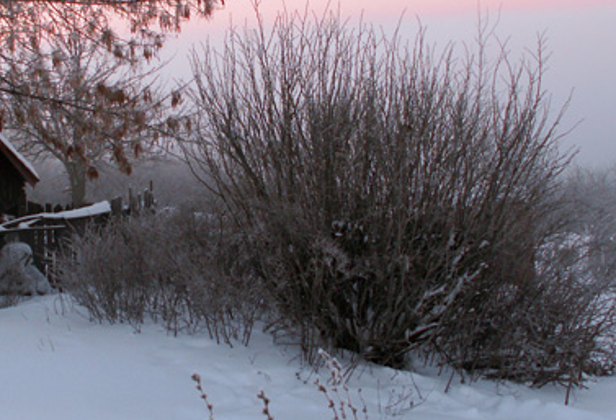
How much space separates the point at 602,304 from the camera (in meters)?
8.62

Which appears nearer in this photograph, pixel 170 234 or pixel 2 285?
pixel 170 234

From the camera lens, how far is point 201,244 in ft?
28.1

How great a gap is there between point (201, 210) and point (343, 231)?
1861 mm

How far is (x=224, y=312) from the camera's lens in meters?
8.51

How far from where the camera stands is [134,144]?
10001 millimetres

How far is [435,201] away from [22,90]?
490 centimetres

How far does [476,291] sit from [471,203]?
798mm

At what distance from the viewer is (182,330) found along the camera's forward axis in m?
8.70

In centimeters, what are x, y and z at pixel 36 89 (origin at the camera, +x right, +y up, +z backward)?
(-309, 137, -956)

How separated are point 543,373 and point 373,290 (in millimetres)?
1817

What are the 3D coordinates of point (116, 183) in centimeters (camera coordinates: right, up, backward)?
(-1127, 153, -5027)

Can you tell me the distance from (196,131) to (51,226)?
389cm

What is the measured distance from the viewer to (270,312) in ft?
27.2

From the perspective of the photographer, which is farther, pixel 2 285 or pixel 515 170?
pixel 2 285

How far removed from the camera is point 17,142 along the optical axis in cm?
2386

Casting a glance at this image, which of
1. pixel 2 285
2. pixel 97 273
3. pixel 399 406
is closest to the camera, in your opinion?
pixel 399 406

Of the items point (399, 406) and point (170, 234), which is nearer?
point (399, 406)

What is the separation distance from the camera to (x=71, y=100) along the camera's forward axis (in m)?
9.76

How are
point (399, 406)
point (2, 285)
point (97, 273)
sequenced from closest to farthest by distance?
point (399, 406) → point (97, 273) → point (2, 285)

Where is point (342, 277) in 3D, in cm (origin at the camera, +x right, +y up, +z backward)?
(30, -59, -784)

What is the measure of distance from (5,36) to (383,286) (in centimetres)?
497

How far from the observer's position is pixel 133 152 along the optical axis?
10135 mm
